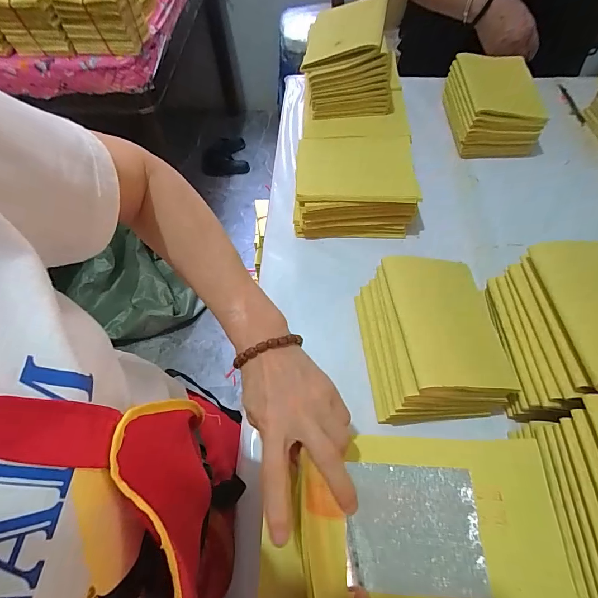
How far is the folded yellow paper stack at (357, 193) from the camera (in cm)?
54.1
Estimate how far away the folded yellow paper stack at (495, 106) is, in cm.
61.4
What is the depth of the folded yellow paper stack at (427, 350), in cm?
40.6
